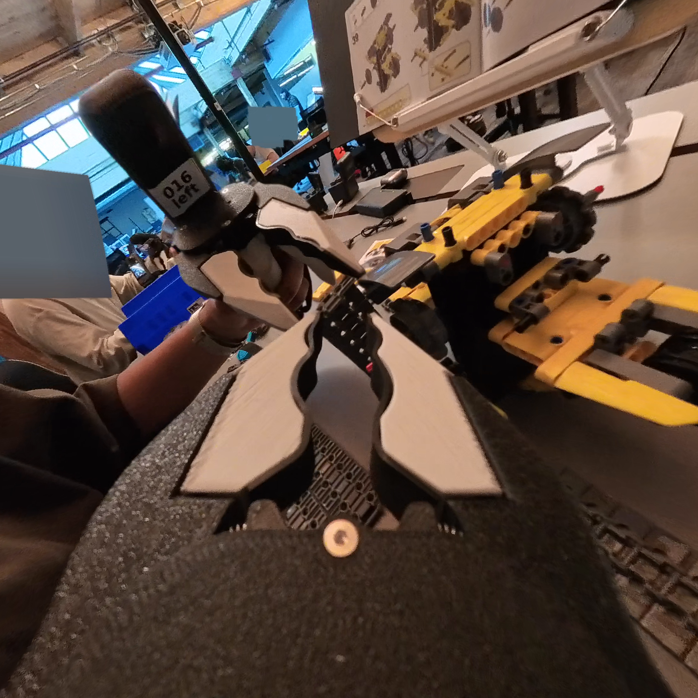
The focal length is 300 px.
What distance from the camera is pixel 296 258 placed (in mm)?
237

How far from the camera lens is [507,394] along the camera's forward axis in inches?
8.16

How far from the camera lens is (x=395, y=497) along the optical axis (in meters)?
0.074

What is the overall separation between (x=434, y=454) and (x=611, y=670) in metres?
0.038

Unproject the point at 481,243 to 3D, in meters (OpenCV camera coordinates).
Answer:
(0.064, -0.051, 0.145)

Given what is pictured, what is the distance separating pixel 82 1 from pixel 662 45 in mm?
6383

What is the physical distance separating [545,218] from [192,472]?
0.165 metres

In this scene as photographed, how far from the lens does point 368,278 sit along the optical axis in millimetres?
150

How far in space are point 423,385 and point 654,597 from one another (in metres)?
0.134

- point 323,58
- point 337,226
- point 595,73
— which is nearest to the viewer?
point 595,73

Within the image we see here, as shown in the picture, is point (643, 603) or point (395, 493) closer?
point (395, 493)

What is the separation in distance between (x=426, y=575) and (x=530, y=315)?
0.395ft

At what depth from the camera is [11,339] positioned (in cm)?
136.8

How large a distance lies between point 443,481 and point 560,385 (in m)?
0.089

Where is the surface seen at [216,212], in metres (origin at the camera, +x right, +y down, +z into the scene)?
(-0.100, -0.104, 0.227)

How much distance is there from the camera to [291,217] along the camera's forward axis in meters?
0.201

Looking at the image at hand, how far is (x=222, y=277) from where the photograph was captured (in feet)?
0.644

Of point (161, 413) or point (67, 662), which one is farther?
point (161, 413)

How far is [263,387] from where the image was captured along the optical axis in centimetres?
9.0

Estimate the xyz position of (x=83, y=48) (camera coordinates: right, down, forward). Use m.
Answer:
(-3.870, -4.389, 4.339)

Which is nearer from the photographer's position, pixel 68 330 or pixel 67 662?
pixel 67 662

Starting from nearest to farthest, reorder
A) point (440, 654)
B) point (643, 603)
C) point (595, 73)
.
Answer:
1. point (440, 654)
2. point (643, 603)
3. point (595, 73)

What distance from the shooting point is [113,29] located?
4471mm
